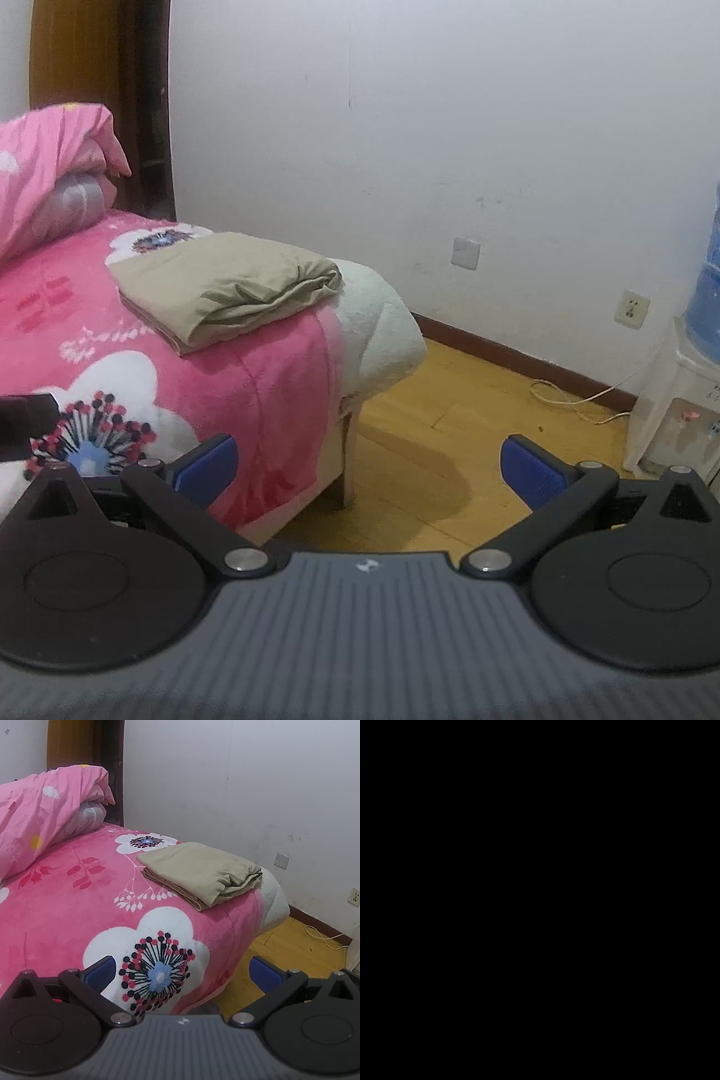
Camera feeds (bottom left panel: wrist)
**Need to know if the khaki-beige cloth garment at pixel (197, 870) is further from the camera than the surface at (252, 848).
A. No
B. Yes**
A

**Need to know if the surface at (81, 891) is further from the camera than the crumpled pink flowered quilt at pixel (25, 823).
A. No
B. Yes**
A

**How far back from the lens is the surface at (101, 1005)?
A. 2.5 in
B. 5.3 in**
A

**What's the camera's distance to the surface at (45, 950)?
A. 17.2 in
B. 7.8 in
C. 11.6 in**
C

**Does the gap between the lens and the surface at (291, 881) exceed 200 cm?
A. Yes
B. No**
B

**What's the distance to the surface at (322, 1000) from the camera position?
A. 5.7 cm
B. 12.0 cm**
A

